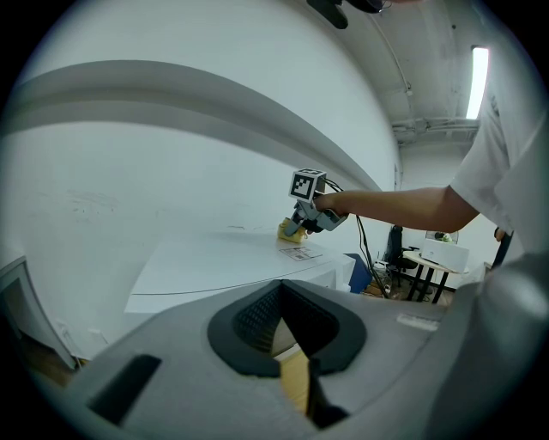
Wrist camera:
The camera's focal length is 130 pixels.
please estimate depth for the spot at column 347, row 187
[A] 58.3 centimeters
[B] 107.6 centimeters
B
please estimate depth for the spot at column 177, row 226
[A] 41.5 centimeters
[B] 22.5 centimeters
A
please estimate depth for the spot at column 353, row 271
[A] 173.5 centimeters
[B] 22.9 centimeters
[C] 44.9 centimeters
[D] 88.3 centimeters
D
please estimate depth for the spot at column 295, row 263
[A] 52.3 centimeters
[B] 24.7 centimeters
B
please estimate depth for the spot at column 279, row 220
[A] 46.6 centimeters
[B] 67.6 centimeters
B
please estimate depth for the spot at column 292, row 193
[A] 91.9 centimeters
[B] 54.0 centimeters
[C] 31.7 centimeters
C
